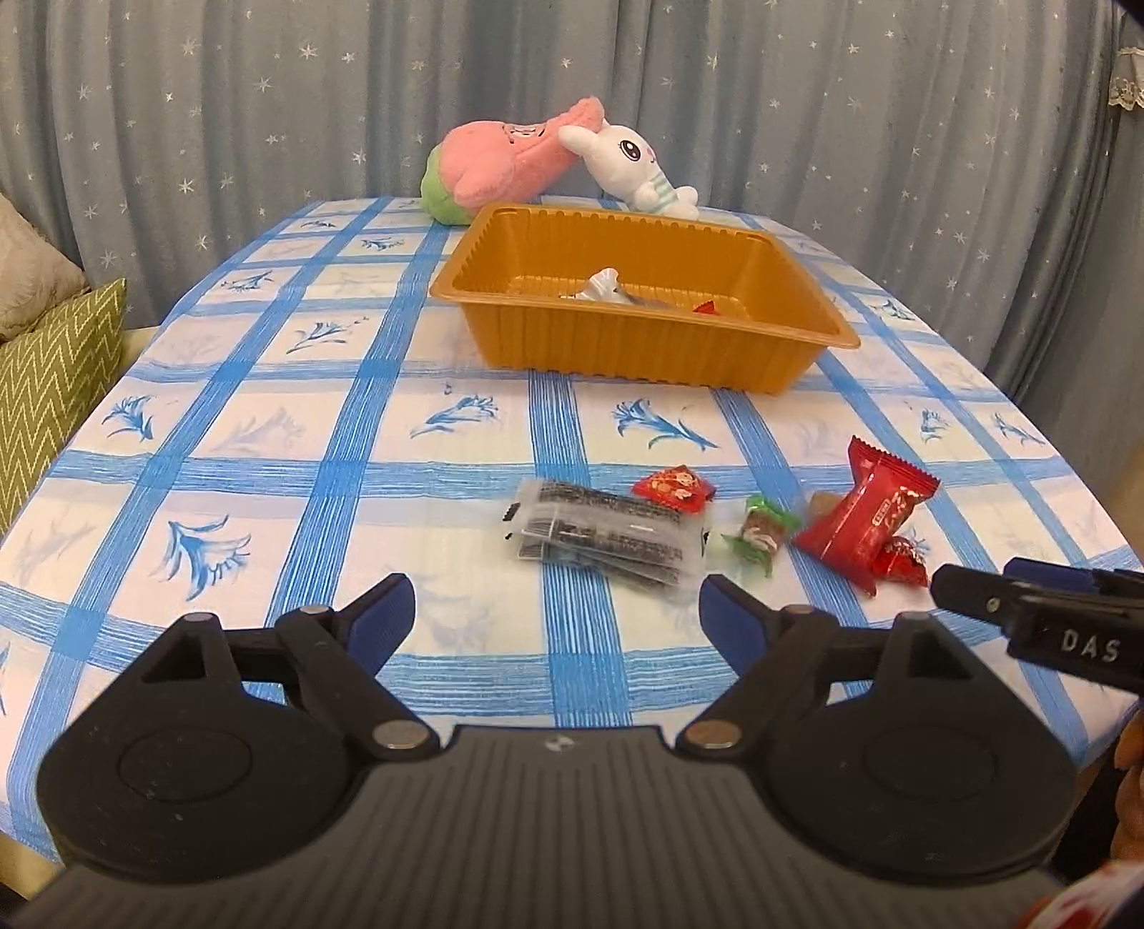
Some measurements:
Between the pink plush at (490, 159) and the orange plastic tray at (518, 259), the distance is 179 mm.
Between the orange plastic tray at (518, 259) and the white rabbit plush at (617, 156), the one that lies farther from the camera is the white rabbit plush.
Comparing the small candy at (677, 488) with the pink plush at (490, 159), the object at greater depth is the pink plush.
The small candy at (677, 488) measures 30 mm across.
